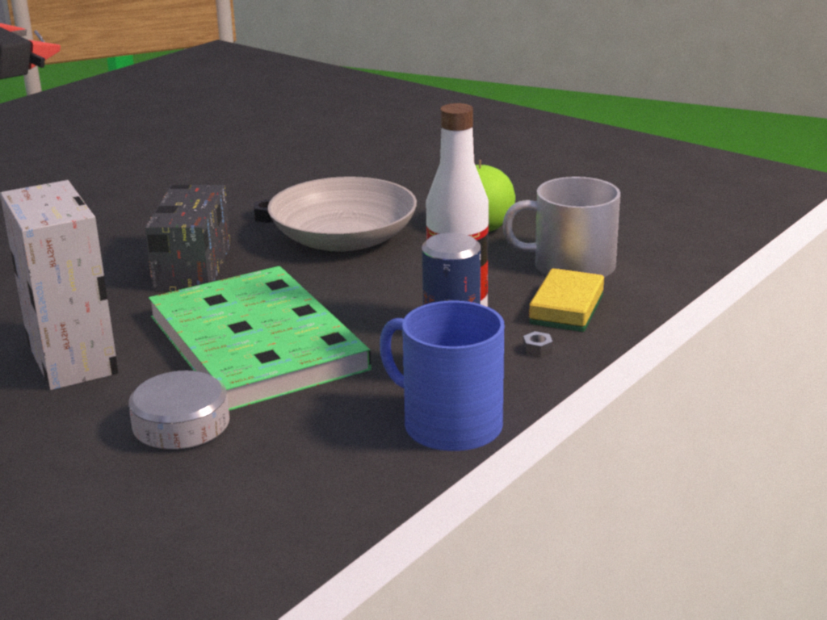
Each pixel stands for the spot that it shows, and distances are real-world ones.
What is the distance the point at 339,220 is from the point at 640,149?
18.51 inches

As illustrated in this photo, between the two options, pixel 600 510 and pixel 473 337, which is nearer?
pixel 600 510

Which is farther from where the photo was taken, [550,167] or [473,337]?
[550,167]

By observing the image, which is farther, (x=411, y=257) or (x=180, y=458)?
(x=411, y=257)

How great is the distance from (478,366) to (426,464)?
0.095 metres

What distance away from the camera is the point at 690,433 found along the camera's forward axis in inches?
29.00

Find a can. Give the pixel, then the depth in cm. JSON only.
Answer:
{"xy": [179, 410], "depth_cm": 105.5}

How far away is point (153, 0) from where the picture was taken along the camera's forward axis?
2.368m

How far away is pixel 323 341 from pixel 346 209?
0.356 metres

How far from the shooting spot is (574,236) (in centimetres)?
131.9

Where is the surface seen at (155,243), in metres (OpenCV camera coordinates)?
(-0.274, -0.071, 1.313)

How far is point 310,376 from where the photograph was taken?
45.35 inches

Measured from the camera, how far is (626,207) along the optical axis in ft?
4.999

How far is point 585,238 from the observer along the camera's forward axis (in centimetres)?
131.9

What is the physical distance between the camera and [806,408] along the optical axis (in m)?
0.904

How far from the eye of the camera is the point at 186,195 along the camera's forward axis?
54.36 inches

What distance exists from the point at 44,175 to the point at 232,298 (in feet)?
1.726

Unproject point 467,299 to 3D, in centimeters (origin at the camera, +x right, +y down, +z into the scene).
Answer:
(4.8, -0.9, 111.5)
